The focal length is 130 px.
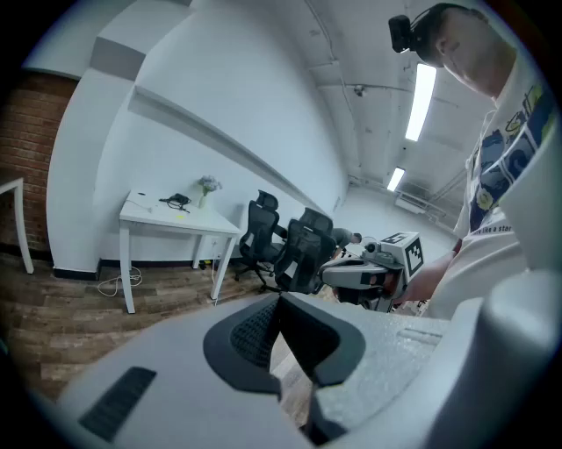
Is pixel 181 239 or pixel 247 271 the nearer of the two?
pixel 181 239

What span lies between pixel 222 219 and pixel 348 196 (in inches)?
199.65

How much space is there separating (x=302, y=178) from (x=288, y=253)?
1.550m

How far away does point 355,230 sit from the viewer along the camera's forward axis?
178.94 inches

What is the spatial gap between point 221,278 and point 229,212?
82.3 cm

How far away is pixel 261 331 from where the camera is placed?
0.073m

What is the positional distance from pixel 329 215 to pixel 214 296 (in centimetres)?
407.3

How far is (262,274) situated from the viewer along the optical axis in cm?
204.3

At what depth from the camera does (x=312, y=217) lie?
1.192 m

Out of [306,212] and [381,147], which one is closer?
[306,212]

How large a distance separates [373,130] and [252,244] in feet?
11.194

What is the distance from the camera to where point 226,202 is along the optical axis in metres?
1.534

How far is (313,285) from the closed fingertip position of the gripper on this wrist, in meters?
1.283

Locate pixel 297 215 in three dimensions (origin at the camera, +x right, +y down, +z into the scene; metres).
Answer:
(0.365, -0.192, 2.954)

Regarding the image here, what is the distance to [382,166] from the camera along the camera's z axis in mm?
3166

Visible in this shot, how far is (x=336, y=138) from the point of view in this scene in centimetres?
280.7

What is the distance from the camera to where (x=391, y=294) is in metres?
0.176

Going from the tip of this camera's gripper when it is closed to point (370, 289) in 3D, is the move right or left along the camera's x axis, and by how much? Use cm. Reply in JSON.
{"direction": "right", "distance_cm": 16.1}

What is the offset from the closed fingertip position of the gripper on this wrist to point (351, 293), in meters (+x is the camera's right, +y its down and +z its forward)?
(0.132, 0.085, 0.117)

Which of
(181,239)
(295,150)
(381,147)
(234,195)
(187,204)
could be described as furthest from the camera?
(381,147)

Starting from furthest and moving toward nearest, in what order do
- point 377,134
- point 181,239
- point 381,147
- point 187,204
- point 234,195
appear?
point 381,147
point 377,134
point 234,195
point 181,239
point 187,204

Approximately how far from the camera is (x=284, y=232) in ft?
7.200

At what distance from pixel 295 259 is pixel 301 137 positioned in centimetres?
186.1

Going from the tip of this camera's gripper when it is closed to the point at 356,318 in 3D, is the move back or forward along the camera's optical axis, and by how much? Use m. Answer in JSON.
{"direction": "back", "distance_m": 0.053}

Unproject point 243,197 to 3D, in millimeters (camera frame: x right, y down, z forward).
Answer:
(-495, -347, 1704)

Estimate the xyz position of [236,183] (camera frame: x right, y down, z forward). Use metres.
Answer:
(-0.544, -0.494, 1.545)
